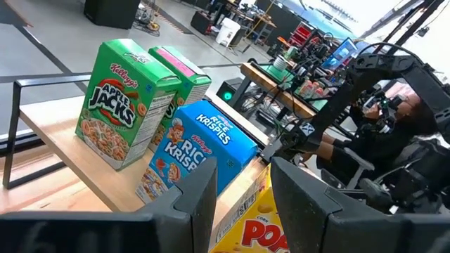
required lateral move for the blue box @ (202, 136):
left
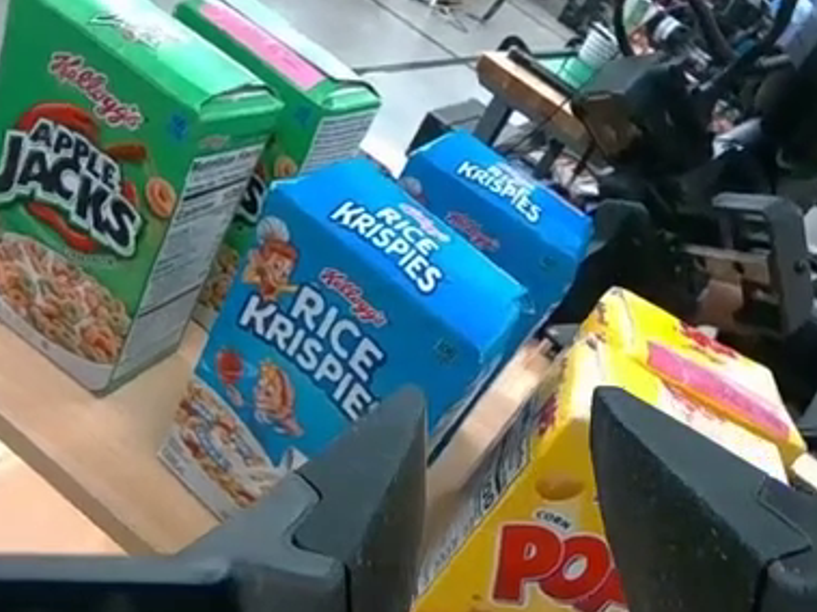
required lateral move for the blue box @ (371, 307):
left
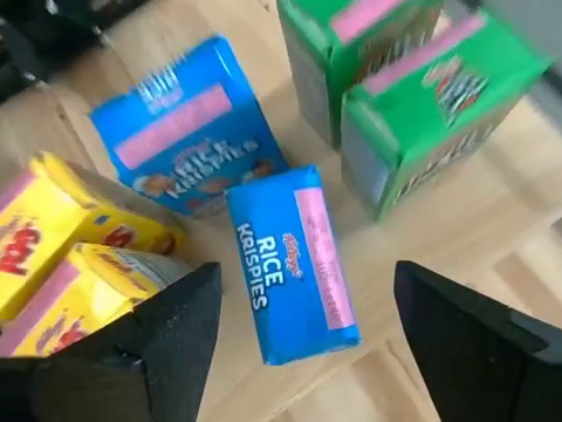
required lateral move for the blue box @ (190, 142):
left
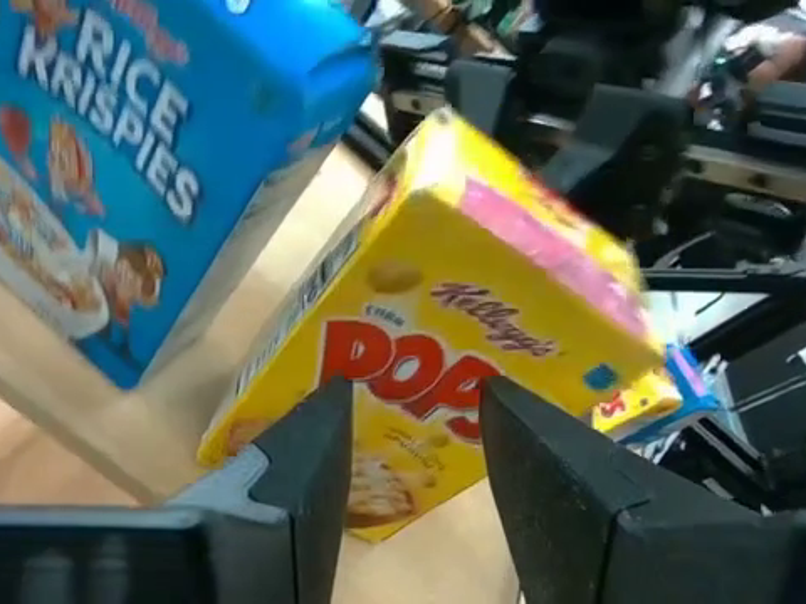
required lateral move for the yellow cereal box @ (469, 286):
right
